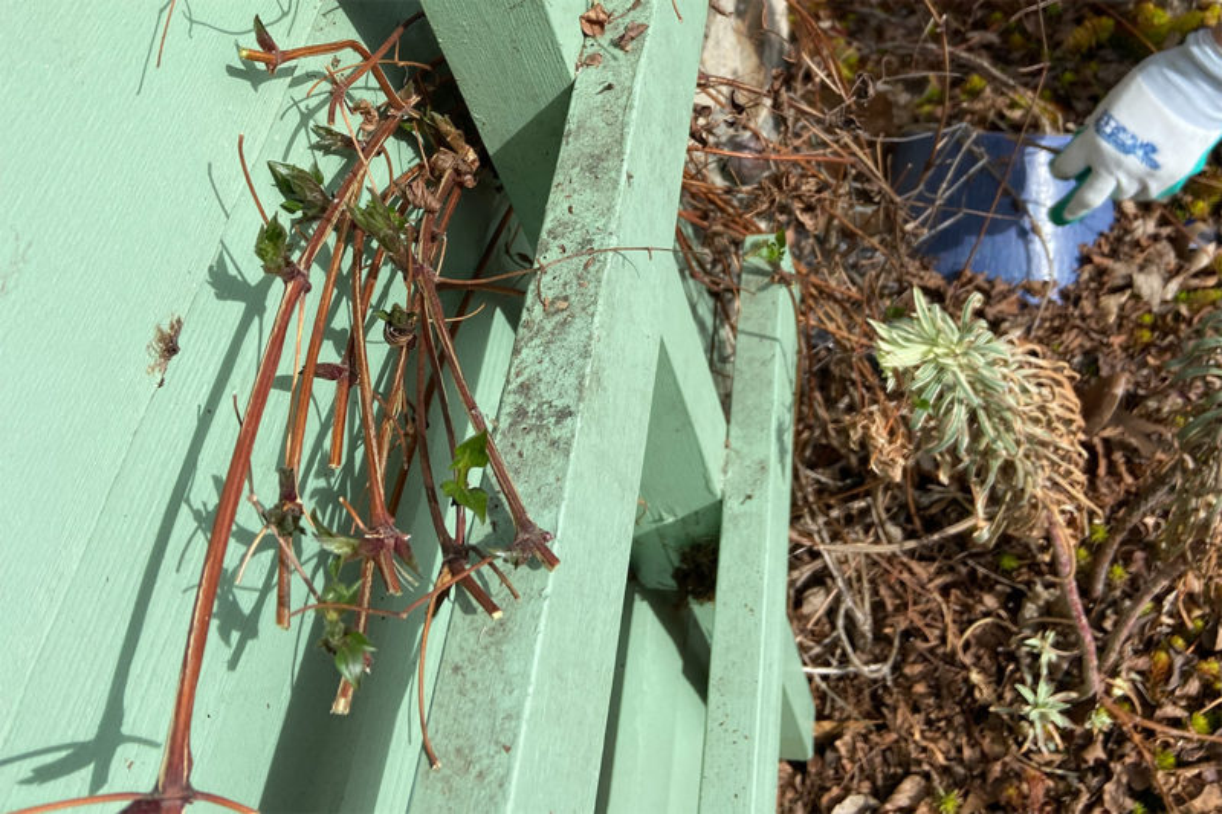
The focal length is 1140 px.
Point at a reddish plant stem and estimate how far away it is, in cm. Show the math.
Pixel: (229, 498)
Edge pixels: (156, 791), (388, 119)
Apparent size = √((388 - 156)² + (791 - 119)²) = 711 px
Real size ≈ 32.1 cm
Distance from the camera = focal length · real size / apparent size = 1140 · 32.1 / 711 = 51.5 cm
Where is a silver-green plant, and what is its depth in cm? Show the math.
Pixel: (990, 417)
Edge pixels: (914, 289), (1076, 527)
Apparent size = √((1076 - 914)² + (527 - 289)²) = 288 px
Real size ≈ 24.3 cm
Distance from the camera = focal length · real size / apparent size = 1140 · 24.3 / 288 = 96.2 cm
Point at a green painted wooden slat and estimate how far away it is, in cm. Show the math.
Pixel: (750, 558)
Edge pixels: (737, 810), (764, 237)
Apparent size = √((764 - 737)² + (810 - 237)²) = 574 px
Real size ≈ 42.6 cm
Distance from the camera = focal length · real size / apparent size = 1140 · 42.6 / 574 = 84.6 cm
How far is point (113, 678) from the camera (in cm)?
54.2
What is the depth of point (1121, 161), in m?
1.267
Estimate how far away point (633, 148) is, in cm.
64.8
